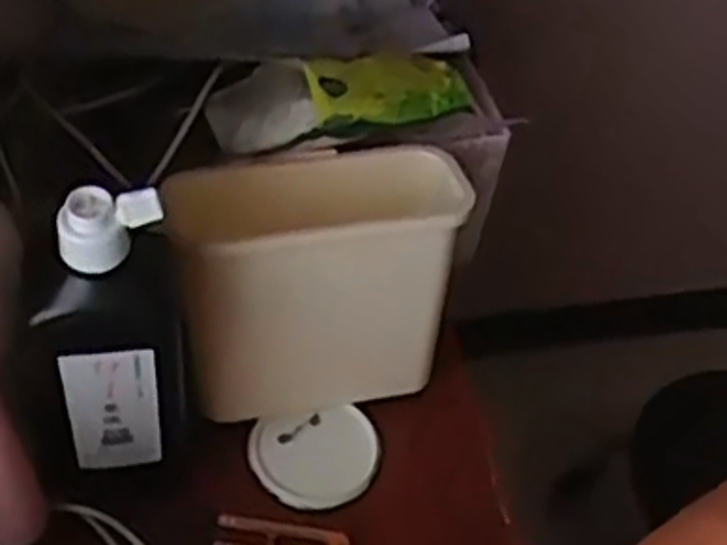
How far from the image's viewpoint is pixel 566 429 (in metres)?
1.775

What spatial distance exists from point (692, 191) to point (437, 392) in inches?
38.97

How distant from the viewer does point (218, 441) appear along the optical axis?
588mm

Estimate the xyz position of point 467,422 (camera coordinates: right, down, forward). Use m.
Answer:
(0.059, 0.085, 0.627)

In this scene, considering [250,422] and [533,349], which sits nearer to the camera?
[250,422]

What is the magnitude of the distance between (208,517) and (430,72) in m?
0.257

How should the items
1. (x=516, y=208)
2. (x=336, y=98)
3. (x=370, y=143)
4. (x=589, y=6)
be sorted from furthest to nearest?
(x=516, y=208), (x=589, y=6), (x=370, y=143), (x=336, y=98)

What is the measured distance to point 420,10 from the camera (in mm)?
681

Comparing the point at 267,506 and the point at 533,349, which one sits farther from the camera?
the point at 533,349

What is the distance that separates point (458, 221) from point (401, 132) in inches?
2.46

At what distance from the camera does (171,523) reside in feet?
1.794

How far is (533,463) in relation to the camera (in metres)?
1.795

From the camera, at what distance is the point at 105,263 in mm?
426

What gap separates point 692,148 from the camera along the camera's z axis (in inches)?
54.91

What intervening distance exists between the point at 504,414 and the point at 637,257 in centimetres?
32.9

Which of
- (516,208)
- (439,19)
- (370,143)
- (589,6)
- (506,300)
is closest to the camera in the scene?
(370,143)

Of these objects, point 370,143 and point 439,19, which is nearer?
point 370,143

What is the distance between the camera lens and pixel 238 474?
0.580m

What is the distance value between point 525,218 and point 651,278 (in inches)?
13.70

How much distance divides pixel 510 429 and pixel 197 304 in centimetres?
130.5

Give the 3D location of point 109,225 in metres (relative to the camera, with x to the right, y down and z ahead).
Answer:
(-0.098, -0.018, 0.420)

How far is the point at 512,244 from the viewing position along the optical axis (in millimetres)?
1519

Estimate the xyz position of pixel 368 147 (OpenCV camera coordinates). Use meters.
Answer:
(0.002, -0.065, 0.570)
